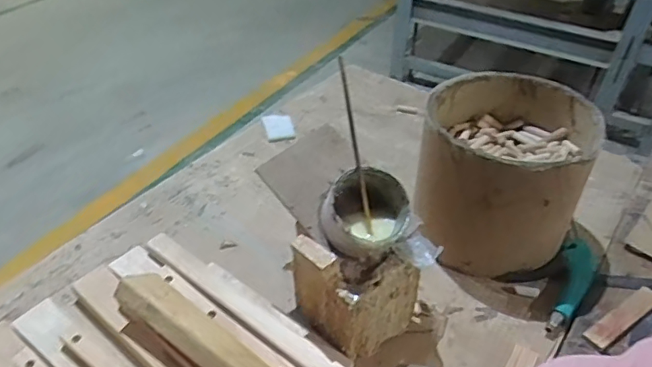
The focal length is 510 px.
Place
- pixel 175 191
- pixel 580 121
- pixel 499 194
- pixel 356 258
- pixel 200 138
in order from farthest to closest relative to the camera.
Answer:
1. pixel 200 138
2. pixel 175 191
3. pixel 580 121
4. pixel 499 194
5. pixel 356 258

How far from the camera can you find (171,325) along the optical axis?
1.740 ft

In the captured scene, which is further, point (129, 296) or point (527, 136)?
point (527, 136)

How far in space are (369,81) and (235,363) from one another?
0.72 m

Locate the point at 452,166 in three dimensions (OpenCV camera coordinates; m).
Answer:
(0.146, -0.020, 0.589)

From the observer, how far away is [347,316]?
0.53 metres

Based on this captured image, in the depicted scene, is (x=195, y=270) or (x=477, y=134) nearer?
(x=195, y=270)

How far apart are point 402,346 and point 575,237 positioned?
0.32 meters

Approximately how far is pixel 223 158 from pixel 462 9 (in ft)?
6.80

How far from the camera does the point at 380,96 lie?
104.0cm

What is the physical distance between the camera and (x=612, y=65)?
2.51 metres

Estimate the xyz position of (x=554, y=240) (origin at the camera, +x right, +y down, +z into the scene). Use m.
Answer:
(0.292, 0.073, 0.653)

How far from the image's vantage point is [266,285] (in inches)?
26.71

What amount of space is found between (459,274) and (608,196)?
1.061 feet

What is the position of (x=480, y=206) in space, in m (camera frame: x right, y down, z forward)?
(0.183, 0.028, 0.606)

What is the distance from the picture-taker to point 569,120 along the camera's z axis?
2.269 ft

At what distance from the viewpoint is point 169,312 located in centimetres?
54.0

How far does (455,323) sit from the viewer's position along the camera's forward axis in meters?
0.63

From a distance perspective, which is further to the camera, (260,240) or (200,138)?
(200,138)

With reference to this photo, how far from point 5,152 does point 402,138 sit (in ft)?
6.79

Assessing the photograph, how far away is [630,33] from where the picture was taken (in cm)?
248.1

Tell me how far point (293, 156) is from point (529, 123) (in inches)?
14.92

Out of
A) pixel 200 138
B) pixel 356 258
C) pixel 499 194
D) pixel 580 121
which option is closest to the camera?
pixel 356 258
